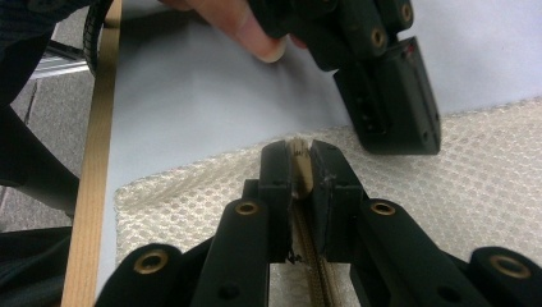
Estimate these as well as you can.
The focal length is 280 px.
(1) Compared with pixel (356, 232), is the zip near (298, 168) closer to the camera? Yes or no?
Solution: No.
(2) Compared with pixel (108, 111), is pixel (352, 188) closer to the camera? Yes or no?
Solution: Yes.
(3) Compared with pixel (431, 191), is pixel (185, 267) closer to the camera? Yes or no?
Solution: Yes.
(4) Compared with pixel (400, 78), is pixel (202, 87) closer to the camera? Yes or no?
Solution: No.
(5) Compute the norm of the vector from the zip near (298, 168) to pixel (202, 87). Answer in cm. Roughly is fine.
Solution: Approximately 7 centimetres.
